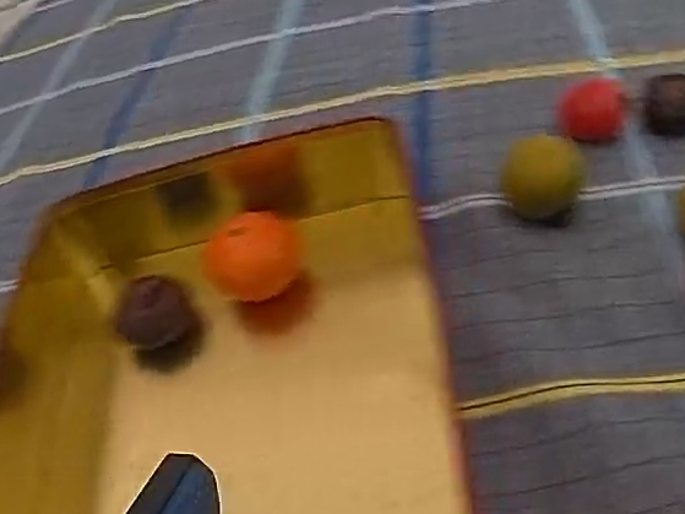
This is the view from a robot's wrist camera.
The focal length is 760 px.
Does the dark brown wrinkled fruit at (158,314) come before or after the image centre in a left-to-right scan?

before

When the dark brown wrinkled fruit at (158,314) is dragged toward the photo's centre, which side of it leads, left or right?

right

